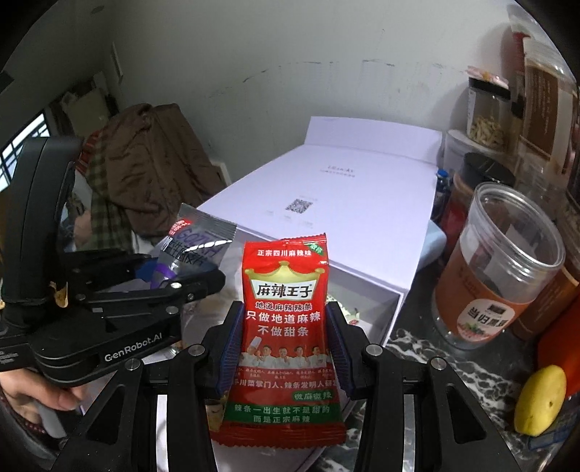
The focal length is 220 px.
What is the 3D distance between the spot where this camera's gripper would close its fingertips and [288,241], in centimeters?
4.5

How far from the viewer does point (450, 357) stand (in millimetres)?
131

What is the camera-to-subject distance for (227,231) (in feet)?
0.479

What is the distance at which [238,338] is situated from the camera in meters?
0.099

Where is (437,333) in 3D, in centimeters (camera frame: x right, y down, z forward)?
(12.9, 7.3, 14.9)

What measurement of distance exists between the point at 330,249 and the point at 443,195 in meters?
0.166

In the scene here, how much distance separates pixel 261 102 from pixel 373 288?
0.482 meters

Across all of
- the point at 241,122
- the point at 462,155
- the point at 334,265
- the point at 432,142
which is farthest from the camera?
the point at 241,122

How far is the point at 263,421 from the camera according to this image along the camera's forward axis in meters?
0.079

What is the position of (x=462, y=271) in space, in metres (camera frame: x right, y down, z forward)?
(0.118, 0.015, 0.115)

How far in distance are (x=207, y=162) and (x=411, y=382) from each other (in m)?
0.773

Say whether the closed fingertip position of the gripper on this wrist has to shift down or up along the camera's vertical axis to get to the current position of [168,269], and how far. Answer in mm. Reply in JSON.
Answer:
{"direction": "up", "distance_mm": 22}

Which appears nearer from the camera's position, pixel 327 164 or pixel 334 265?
pixel 334 265

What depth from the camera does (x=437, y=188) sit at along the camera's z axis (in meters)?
0.209

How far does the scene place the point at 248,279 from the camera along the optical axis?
130 millimetres

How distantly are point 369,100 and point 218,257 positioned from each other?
325 millimetres

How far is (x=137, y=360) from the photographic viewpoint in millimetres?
63

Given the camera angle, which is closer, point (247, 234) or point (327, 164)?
point (247, 234)

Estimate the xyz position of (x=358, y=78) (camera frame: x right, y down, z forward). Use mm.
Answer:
(112, -266, 263)

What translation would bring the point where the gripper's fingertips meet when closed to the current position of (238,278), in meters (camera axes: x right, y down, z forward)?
(-0.049, -0.007, 0.085)

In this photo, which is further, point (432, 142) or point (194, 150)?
point (194, 150)

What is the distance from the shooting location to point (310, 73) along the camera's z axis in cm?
30.9

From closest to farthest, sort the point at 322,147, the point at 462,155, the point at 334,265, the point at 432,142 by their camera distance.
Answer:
the point at 334,265 < the point at 462,155 < the point at 432,142 < the point at 322,147

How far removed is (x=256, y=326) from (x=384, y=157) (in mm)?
271

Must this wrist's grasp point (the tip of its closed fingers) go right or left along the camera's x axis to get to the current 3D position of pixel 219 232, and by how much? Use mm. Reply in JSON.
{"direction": "left", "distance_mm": 47}

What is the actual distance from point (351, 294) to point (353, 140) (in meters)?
0.254

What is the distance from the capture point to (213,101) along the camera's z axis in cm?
54.0
